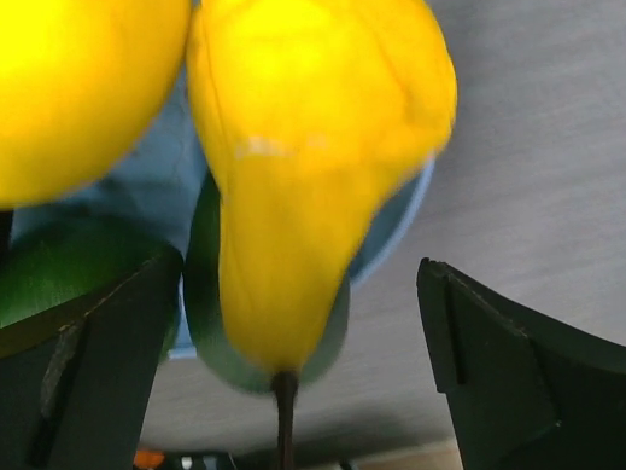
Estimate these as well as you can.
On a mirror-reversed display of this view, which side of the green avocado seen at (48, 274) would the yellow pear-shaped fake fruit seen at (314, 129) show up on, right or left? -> left
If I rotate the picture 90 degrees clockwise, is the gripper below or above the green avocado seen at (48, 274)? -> below
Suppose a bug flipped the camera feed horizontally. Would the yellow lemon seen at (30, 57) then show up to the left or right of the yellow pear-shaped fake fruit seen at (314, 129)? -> right
